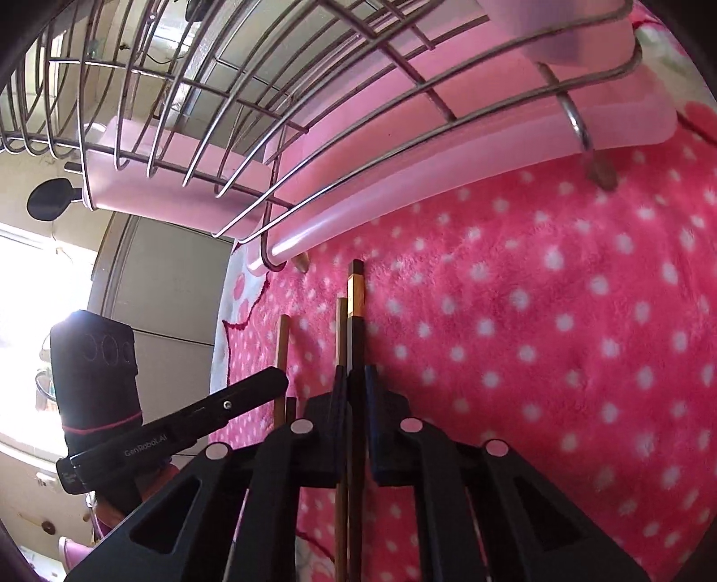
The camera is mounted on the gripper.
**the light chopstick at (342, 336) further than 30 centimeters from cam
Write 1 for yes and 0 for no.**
0

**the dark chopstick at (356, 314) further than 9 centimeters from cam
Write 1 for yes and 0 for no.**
1

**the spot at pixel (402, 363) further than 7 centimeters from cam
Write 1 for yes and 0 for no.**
1

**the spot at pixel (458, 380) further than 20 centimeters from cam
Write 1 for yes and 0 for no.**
0

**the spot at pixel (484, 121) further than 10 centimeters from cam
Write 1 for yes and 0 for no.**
0

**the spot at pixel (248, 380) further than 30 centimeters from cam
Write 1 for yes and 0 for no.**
0

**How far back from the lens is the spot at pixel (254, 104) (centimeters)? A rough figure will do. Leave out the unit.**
12

